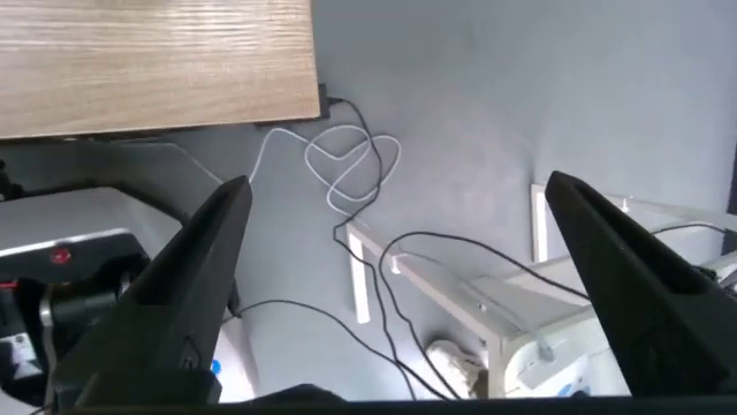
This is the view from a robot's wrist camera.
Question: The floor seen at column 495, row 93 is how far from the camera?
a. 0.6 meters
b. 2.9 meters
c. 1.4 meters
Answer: c.

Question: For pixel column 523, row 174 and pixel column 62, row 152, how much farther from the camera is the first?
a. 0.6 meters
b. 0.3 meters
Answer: a.

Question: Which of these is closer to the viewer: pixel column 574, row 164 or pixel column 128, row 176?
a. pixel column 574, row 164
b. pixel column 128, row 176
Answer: b.

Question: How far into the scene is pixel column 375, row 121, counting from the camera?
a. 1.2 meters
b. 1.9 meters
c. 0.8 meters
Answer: a.

